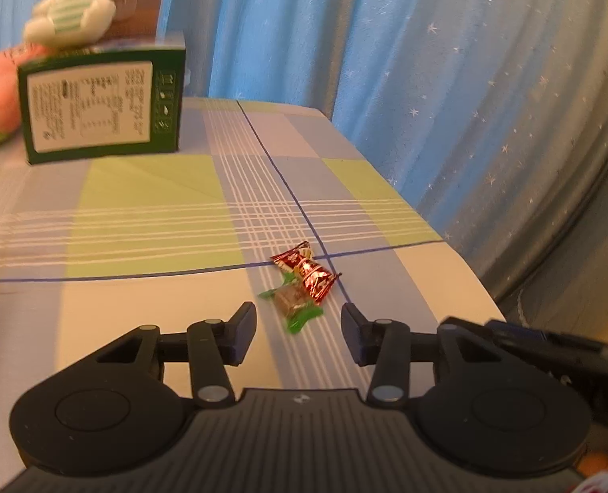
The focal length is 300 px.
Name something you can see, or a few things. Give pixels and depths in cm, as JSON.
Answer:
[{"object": "green candy", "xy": [295, 304], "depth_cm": 20.4}, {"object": "smooth checked tablecloth", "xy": [149, 207], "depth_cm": 24.4}, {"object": "red candy", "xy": [305, 271], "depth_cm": 22.9}]

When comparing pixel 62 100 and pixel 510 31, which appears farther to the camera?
pixel 510 31

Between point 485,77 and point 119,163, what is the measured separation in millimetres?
794

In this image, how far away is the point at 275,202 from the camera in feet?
0.973

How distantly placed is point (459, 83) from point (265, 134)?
0.505 metres

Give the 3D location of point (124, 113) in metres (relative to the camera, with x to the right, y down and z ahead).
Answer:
(-0.193, -0.142, 0.256)

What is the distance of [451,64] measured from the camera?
509mm

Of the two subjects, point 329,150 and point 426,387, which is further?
point 329,150

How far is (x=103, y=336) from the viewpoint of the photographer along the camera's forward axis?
0.154 m

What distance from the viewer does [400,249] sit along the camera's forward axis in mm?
295

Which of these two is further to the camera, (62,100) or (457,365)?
(62,100)

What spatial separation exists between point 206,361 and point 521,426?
0.079 metres

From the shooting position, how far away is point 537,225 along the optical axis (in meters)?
0.884

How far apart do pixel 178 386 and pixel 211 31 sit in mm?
559

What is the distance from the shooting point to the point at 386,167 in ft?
2.369

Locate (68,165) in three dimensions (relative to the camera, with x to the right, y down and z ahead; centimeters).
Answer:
(-26.6, -8.9, 25.0)

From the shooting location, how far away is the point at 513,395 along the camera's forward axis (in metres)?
0.050

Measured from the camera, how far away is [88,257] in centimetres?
18.9
